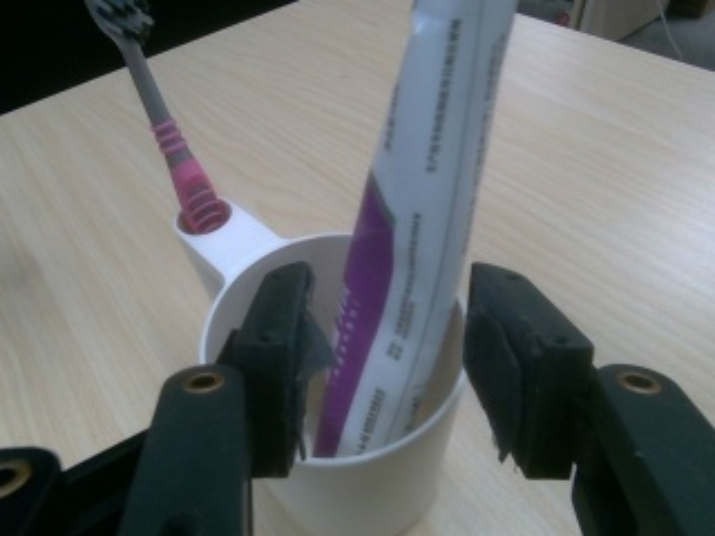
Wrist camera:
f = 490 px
checking depth order, point (5,353) or point (121,85) nearer the camera?
Point (5,353), by the look of it.
Is it the case that point (1,148) lies farther from the camera than point (94,427)?
yes
Estimate the distance from the camera to point (523,237). Use inches.
Roughly 11.2in from the viewpoint.
need distance point (649,34) to point (94,427)
Use inches.
I get 84.6in.
